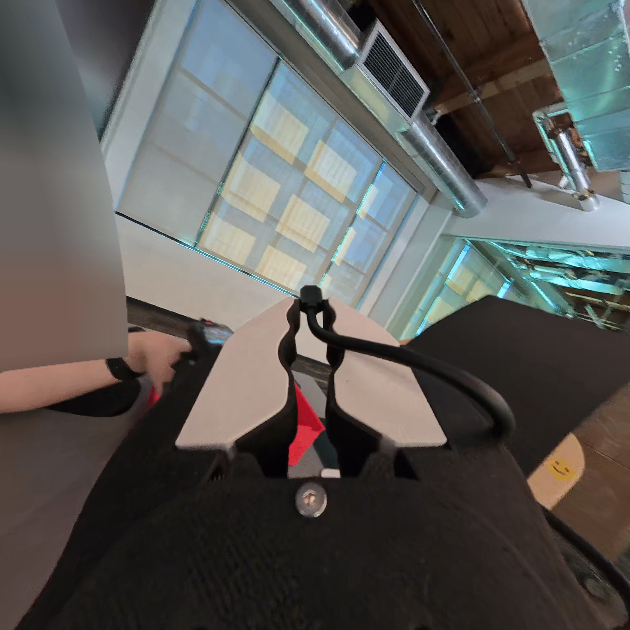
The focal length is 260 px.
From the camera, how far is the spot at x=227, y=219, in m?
approx. 2.83 metres
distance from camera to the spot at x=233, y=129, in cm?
approx. 259 centimetres
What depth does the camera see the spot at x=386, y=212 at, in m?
approx. 3.59 metres
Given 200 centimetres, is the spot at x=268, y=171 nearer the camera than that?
no
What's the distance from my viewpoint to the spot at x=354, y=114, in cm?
approx. 291 centimetres
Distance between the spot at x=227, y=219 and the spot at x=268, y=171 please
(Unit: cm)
approx. 68 centimetres
